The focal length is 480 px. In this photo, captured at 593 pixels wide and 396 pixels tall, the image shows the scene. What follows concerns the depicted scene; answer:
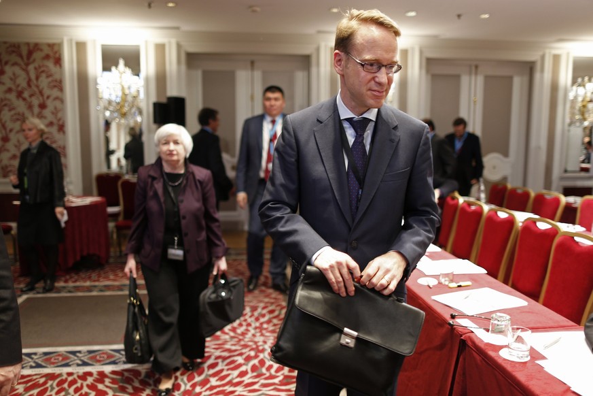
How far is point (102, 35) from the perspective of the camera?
22.3 feet

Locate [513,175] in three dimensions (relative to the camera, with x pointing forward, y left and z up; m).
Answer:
(8.12, -3.67, 0.37)

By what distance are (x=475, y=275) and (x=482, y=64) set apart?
636 cm

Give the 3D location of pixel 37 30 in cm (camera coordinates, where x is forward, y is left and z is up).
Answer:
(666, 361, 232)

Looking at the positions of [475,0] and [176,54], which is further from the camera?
[176,54]

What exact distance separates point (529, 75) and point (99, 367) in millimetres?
7775

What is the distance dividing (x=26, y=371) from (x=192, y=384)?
3.56 ft

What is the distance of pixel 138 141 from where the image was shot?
23.3ft

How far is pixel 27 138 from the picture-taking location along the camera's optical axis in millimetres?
4426

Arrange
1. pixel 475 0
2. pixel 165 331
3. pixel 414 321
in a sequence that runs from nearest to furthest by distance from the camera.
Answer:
pixel 414 321, pixel 165 331, pixel 475 0

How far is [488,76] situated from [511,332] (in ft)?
23.7

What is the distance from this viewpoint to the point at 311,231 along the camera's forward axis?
135 cm

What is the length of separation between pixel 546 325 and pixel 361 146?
103 centimetres

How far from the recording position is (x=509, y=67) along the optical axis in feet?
26.0

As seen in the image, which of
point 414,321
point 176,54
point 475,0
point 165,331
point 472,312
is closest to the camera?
point 414,321

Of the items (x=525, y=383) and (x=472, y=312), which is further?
(x=472, y=312)

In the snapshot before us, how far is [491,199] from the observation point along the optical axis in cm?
620

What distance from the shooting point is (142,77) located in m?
6.90

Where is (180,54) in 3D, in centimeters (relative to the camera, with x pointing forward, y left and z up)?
(697, 169, 208)

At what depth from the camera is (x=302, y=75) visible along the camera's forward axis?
7477 mm

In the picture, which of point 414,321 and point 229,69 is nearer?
point 414,321

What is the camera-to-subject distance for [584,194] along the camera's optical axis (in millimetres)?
8078

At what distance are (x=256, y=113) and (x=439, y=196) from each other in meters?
3.50
